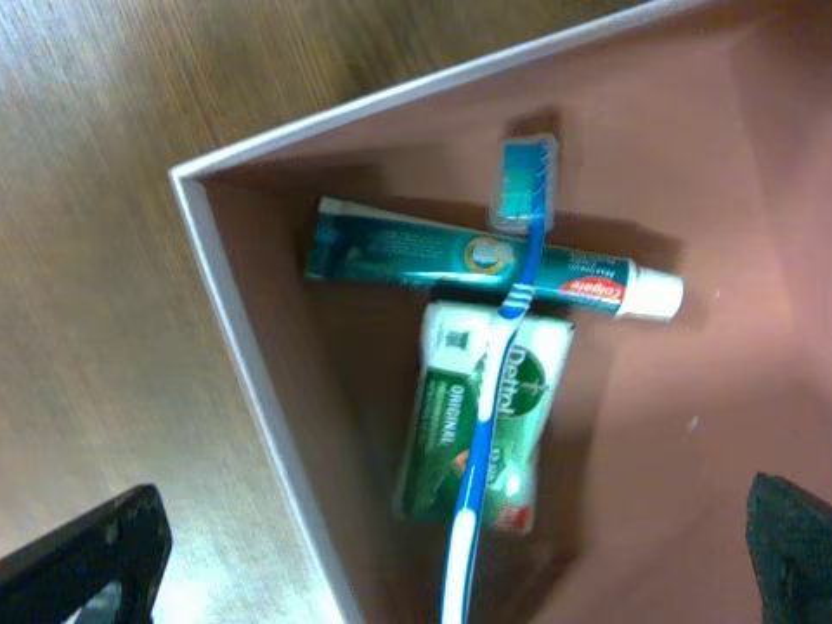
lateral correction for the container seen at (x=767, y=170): right
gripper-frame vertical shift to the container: up 2.9cm
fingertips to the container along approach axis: 15.4cm
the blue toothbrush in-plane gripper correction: right 3.3cm, up 1.4cm
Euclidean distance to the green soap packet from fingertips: 11.9cm
